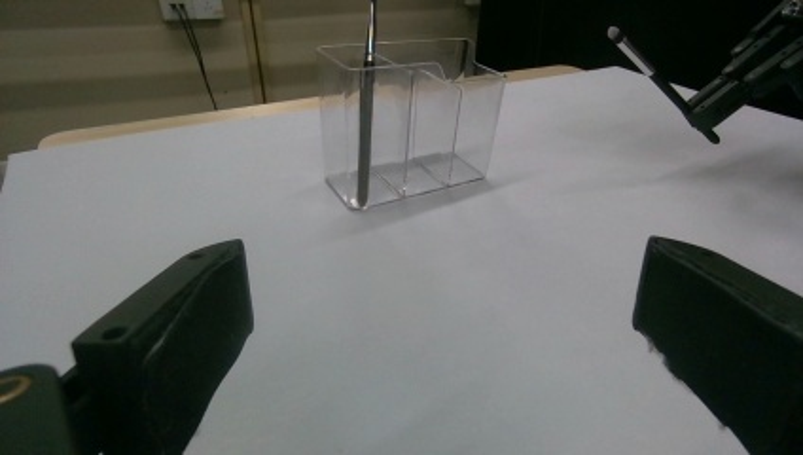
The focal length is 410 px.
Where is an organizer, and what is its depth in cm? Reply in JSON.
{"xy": [436, 103], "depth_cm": 27.9}
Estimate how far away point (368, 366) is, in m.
0.192
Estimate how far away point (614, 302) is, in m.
0.237
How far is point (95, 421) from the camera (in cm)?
5.7
